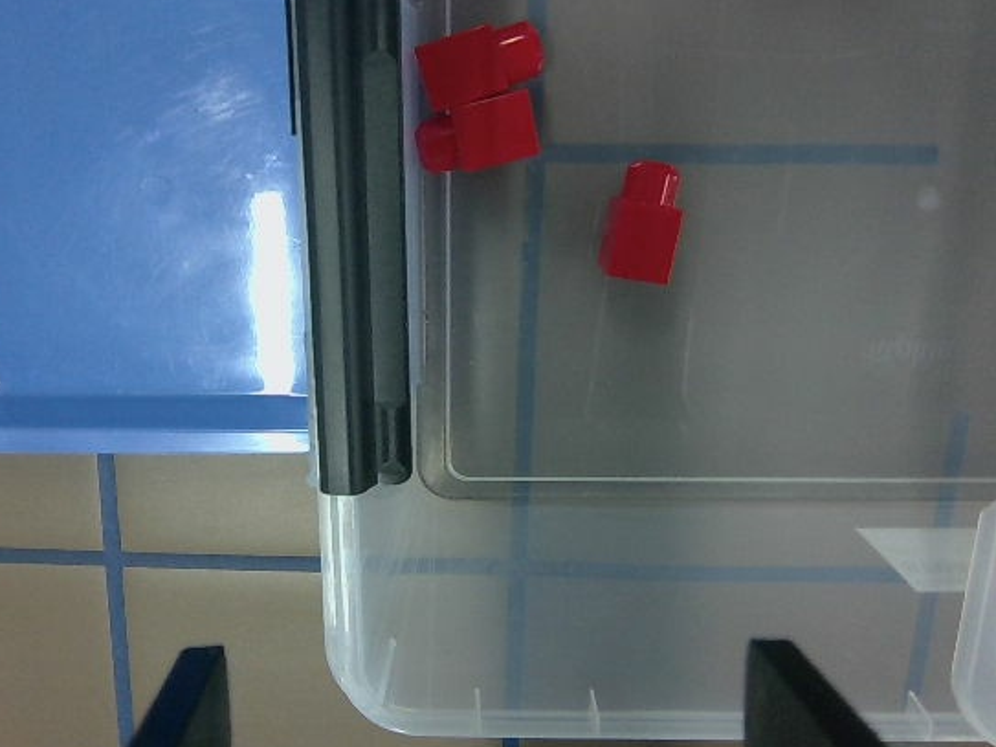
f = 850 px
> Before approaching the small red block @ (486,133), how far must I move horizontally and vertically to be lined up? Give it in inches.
right: 0.8, up: 5.3
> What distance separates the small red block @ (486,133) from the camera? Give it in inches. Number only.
15.8
